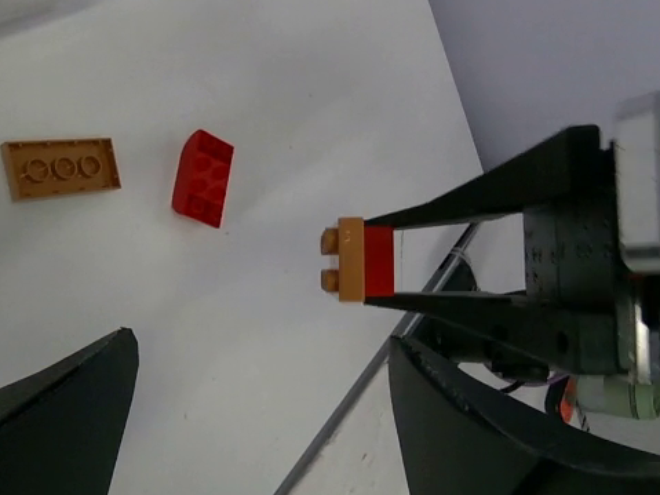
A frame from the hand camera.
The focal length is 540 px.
Someone faces the lens and wants the tan lego at pixel (43,170). Starting from the red lego at pixel (205,160), which way should they reach, their left or right? right
Looking at this photo's reflection in a mirror, which side of the picture is the tan lego at pixel (43,170) on, right or left? right
Which of the image's two halves, right or left, should you print if you want the red lego at pixel (205,160) in the print? left
